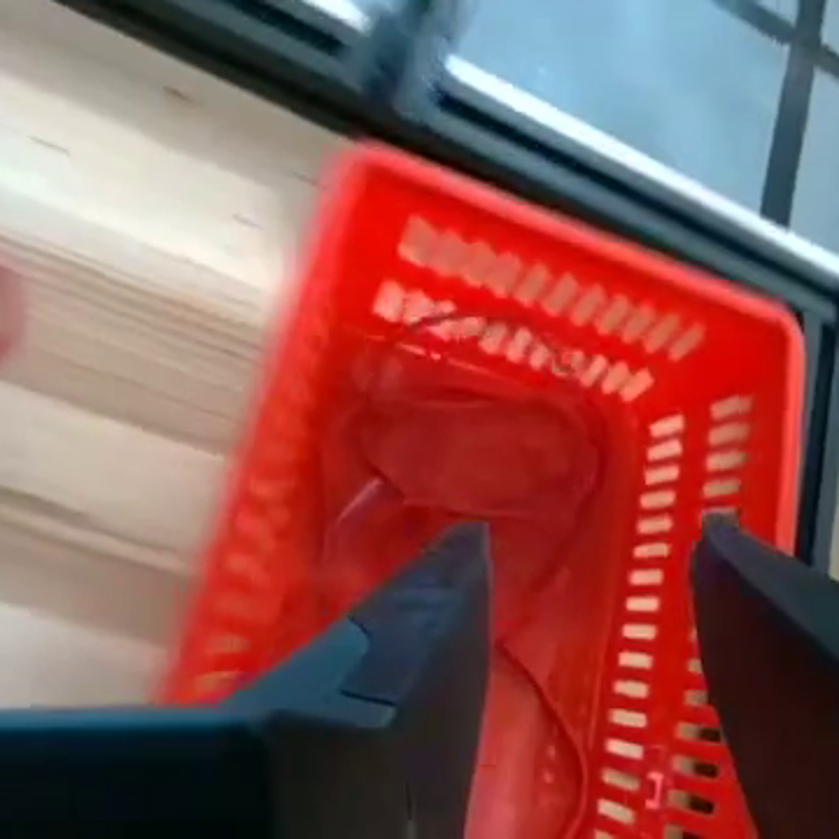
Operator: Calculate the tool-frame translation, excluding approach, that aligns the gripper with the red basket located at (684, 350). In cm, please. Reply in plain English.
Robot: It needs 2.9 cm right and 0.4 cm up.
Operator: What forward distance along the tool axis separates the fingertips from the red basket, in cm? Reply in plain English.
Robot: Something like 9.1 cm.
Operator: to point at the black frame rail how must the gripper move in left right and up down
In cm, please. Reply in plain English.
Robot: 5.4 cm left and 6.9 cm up to line up with the black frame rail.
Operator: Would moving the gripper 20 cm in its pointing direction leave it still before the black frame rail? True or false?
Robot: false
